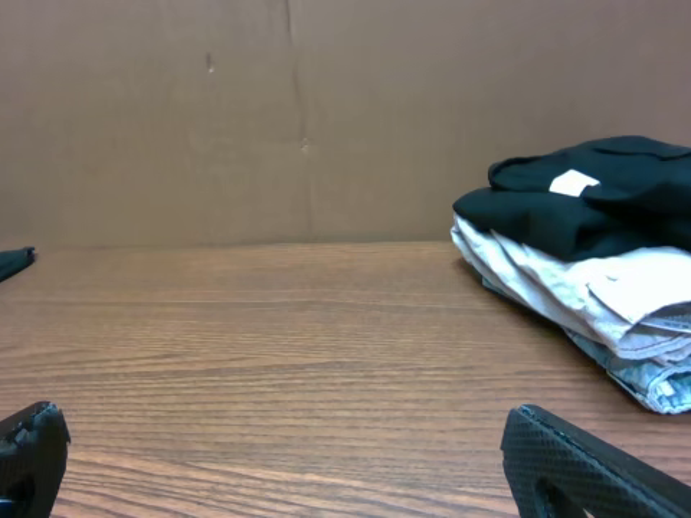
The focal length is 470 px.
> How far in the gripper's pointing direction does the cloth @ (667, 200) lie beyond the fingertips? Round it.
23 cm or so.
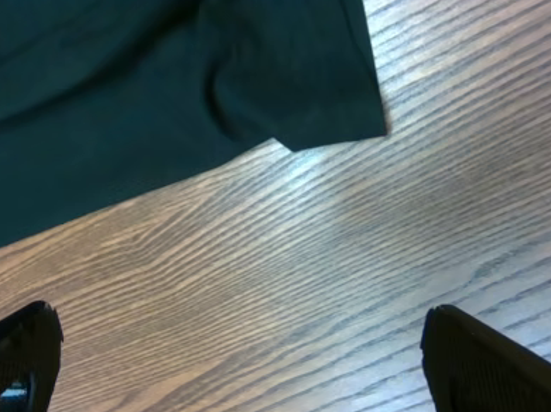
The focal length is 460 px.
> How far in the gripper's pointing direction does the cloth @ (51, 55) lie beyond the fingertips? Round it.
22 cm or so.
